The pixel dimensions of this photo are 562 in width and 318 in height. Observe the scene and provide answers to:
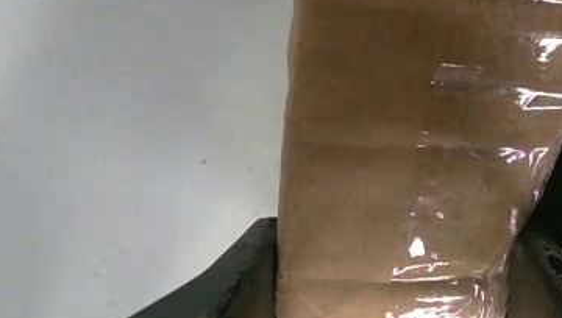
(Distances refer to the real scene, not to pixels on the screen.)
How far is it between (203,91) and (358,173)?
0.447 feet

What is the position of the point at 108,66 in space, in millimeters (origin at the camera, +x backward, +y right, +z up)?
(-244, -57, 32)

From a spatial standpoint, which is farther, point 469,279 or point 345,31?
point 469,279

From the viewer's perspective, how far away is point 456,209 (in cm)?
12.2

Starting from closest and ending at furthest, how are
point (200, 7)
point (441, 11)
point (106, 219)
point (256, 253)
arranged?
point (441, 11), point (256, 253), point (200, 7), point (106, 219)

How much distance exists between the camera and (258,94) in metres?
0.25

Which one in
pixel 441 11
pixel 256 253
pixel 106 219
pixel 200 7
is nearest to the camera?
pixel 441 11

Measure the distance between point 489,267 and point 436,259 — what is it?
0.01m

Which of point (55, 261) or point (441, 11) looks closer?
point (441, 11)

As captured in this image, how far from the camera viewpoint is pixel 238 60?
0.789 feet

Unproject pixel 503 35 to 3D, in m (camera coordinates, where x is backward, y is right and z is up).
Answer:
(-0.105, 0.036, 0.020)

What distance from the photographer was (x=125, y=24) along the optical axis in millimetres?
237

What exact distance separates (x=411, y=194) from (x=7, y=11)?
6.70 inches

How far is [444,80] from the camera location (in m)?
0.11

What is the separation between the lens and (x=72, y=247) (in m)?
0.28

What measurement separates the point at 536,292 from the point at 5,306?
241 mm

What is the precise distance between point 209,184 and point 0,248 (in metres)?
0.08

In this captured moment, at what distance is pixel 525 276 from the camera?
0.12 metres

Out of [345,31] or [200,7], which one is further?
[200,7]

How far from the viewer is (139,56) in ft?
0.79

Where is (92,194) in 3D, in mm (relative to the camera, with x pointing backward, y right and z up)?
(-267, -68, -13)

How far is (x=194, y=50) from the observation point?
0.24 m
